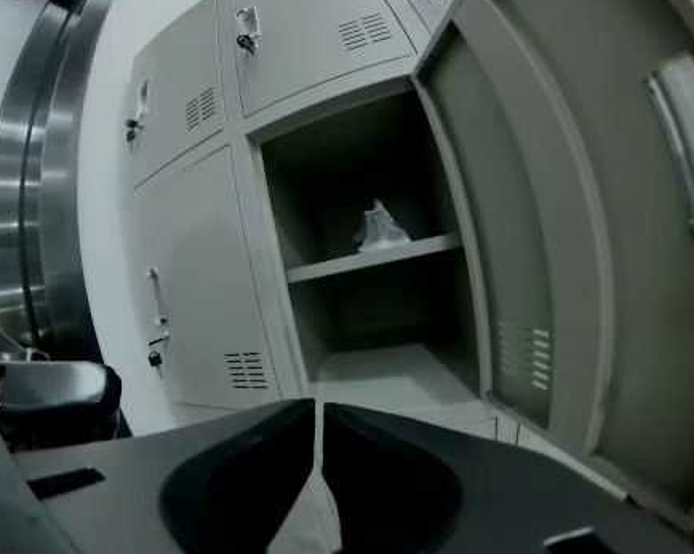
foreground pick, the spot at pixel x=368, y=201 vs the shelf at x=343, y=267: the shelf at x=343, y=267
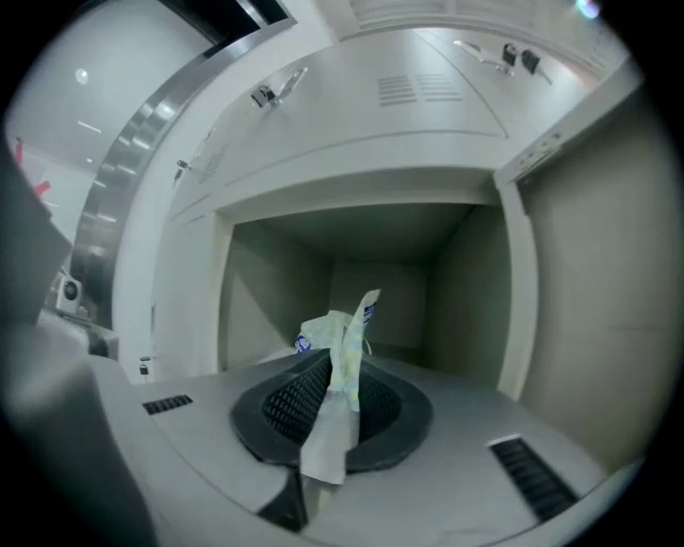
foreground pick, the spot at pixel x=312, y=123 vs the spot at pixel x=435, y=193: the spot at pixel x=435, y=193
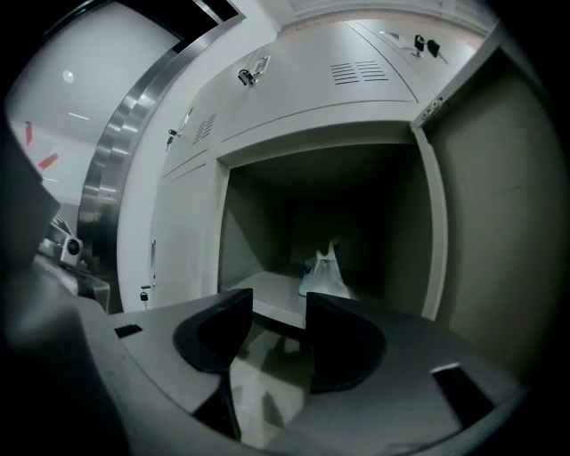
foreground pick, the open locker at x=251, y=223 vs the spot at pixel x=238, y=181: the spot at pixel x=238, y=181
